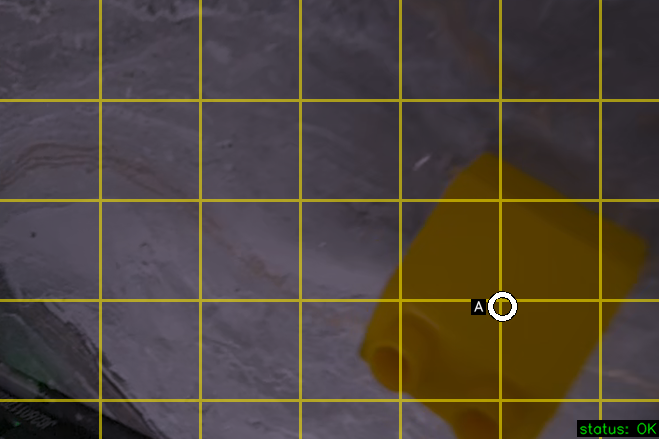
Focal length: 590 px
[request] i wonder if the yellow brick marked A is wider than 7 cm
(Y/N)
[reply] N.
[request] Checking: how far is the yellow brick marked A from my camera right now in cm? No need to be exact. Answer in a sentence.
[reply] I'd say 9 cm.
